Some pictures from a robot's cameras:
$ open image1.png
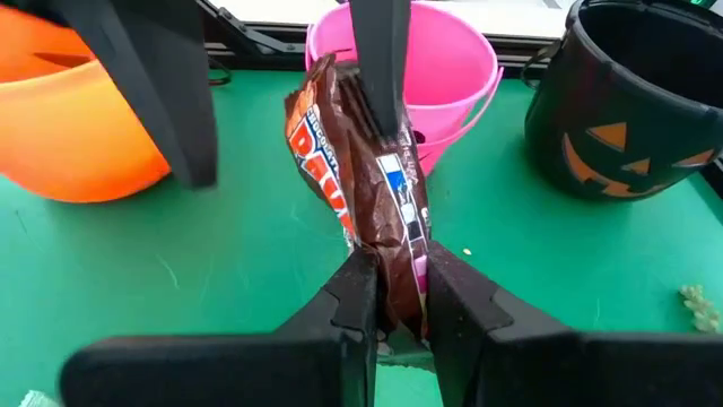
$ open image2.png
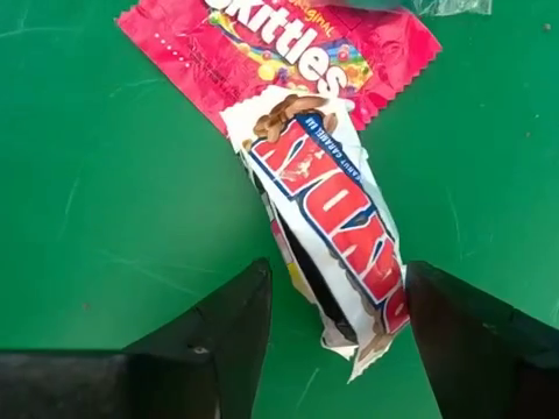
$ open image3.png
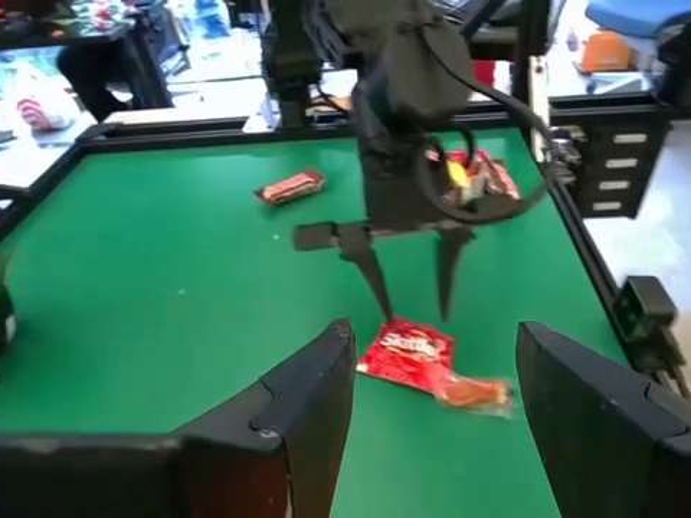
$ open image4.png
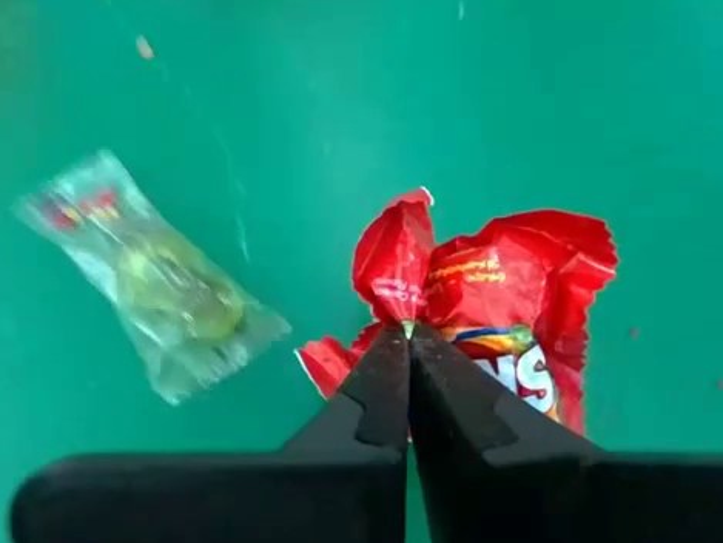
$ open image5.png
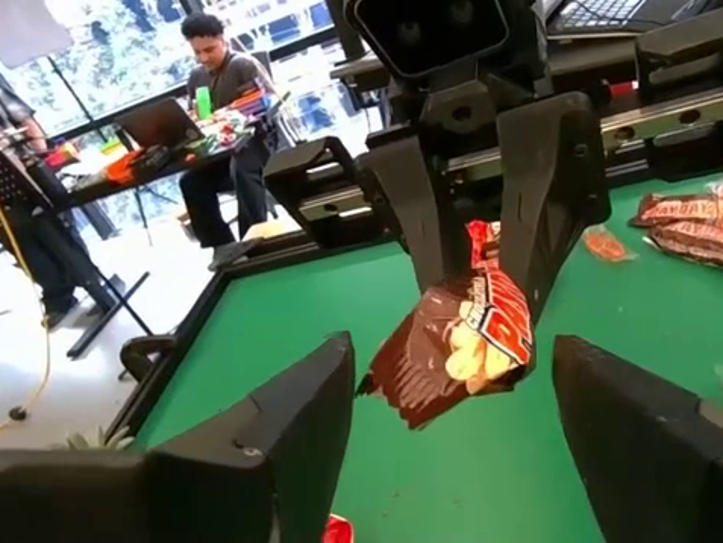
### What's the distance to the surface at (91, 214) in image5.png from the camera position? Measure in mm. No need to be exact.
3749 millimeters

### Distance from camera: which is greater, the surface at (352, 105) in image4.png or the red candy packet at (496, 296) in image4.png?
the surface at (352, 105) in image4.png

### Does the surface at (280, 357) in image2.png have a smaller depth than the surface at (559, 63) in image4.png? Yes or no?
yes

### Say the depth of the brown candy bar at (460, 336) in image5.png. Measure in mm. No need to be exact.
103 millimeters

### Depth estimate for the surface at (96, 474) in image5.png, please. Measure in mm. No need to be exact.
37 millimeters

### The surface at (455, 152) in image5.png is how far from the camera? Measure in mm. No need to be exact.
192 millimeters

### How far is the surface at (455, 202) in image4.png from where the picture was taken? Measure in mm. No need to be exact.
158 millimeters

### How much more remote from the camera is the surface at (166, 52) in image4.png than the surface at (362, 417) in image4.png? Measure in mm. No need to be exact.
111 millimeters

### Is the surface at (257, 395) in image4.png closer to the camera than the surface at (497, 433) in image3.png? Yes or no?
yes

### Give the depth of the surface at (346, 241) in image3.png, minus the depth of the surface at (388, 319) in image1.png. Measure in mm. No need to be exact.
280 millimeters

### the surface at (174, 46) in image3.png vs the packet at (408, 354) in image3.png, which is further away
the surface at (174, 46) in image3.png

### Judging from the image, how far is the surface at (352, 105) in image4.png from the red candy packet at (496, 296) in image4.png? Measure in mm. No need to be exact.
91 millimeters

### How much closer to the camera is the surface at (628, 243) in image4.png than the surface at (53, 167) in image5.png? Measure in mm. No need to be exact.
2120 millimeters

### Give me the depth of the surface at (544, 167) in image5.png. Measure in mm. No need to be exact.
153 millimeters

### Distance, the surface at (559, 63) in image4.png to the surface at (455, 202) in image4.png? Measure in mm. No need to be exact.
68 millimeters

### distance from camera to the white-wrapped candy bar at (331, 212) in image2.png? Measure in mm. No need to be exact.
102 millimeters

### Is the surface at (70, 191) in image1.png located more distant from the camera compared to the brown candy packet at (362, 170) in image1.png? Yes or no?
yes

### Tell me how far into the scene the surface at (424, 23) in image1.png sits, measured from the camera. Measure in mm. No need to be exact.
326 millimeters

